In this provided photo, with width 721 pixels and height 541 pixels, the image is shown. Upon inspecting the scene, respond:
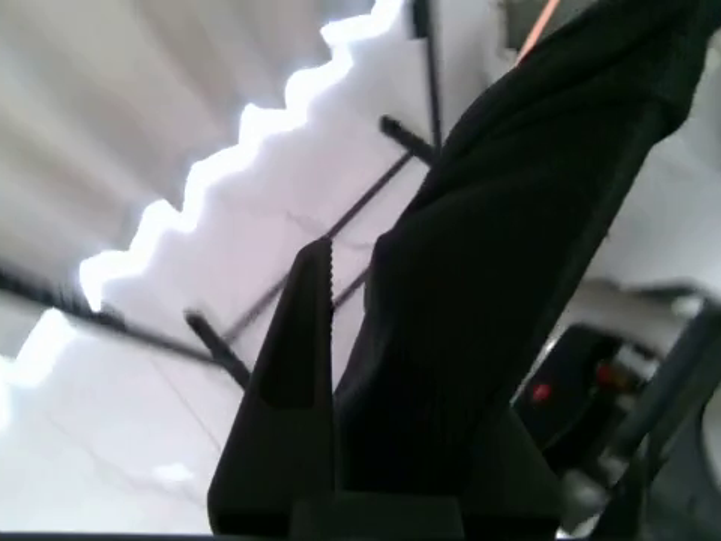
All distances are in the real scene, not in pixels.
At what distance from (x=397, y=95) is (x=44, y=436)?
1278mm

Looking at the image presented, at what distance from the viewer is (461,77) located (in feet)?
4.417

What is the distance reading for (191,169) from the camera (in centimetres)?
136.4

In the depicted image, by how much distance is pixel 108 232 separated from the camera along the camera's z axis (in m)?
1.313

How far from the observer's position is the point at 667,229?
3.652 feet

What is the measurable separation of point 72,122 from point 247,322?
0.618 m

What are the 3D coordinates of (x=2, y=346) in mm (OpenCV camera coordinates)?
(-968, 205, 1226)

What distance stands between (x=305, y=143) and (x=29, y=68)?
26.36 inches

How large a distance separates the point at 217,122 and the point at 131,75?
290 mm

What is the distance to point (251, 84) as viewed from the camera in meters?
1.380

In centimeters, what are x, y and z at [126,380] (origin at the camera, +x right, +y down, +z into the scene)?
(-58.7, 27.7, 117.4)

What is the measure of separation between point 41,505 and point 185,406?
416 millimetres

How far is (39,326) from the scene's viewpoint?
1.241 m

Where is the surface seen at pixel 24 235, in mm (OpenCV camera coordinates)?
(-851, -90, 1158)

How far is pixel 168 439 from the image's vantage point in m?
1.118

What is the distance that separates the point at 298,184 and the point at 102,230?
1.851 ft

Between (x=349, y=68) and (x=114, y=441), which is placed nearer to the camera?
(x=114, y=441)

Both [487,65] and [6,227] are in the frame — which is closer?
[6,227]

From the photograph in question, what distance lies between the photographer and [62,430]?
45.09 inches

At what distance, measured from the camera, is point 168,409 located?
1.142 meters

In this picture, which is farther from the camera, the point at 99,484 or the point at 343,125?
the point at 343,125
